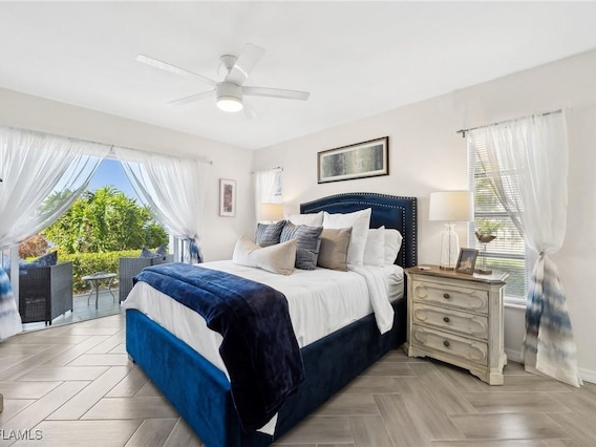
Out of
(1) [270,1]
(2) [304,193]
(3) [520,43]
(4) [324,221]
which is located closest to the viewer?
(1) [270,1]

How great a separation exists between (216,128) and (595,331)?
14.7 ft

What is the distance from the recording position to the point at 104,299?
4228 mm

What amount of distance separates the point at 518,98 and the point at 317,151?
7.68 ft

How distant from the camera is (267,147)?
476 cm

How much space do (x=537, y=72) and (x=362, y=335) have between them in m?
2.64

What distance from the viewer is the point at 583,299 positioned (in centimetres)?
204

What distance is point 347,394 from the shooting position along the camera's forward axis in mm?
1928

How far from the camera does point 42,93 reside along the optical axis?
9.62ft

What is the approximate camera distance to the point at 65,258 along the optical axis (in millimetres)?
4185

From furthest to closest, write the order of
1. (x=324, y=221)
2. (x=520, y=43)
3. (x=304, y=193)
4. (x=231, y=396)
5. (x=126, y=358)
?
(x=304, y=193), (x=324, y=221), (x=126, y=358), (x=520, y=43), (x=231, y=396)

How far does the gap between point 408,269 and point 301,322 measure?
1.36 m

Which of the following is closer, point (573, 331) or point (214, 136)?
point (573, 331)

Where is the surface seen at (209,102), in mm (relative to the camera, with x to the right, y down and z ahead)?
(-981, -1350, 3052)

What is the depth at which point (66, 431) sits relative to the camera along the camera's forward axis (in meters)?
1.60

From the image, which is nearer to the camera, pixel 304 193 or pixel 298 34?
pixel 298 34

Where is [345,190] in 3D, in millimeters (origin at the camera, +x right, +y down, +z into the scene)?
(653, -447, 3653)

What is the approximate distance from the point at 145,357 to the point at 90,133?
2736mm

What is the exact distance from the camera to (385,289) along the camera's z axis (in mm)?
2452

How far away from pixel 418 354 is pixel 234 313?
1.90 meters

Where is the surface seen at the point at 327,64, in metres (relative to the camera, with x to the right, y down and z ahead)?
(0.26, -1.34, 2.28)

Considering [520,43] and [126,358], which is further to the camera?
[126,358]

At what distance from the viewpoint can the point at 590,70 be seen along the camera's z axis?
2016mm
